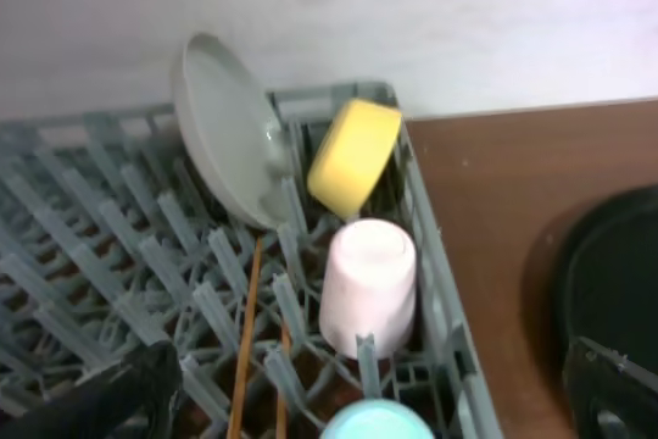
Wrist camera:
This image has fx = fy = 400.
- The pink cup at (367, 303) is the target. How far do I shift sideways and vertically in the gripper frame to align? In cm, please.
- It's 0.4 cm left and 8.9 cm down in the gripper's frame.
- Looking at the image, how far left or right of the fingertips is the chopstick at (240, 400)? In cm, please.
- Something like 9.4 cm left.
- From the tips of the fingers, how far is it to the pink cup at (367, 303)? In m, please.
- 0.163 m, roughly.
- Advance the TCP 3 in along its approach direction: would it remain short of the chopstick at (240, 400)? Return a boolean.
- True
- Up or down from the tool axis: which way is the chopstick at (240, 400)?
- Move the gripper down.
